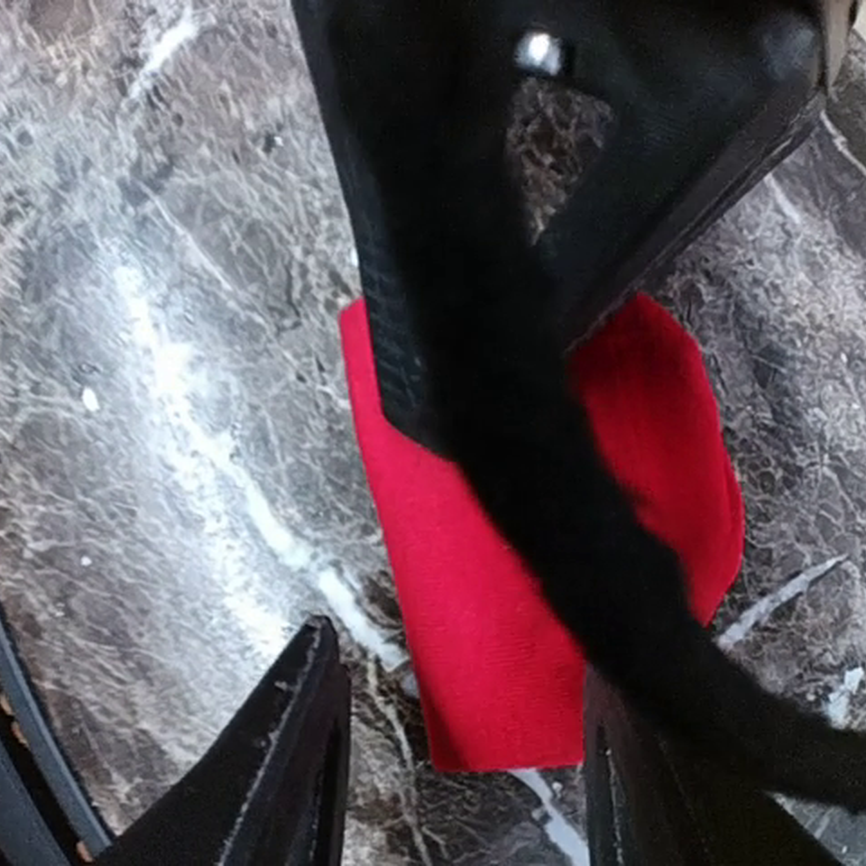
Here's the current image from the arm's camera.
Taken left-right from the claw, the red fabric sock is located 0.005 m to the right.
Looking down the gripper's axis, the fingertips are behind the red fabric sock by 0.005 m.
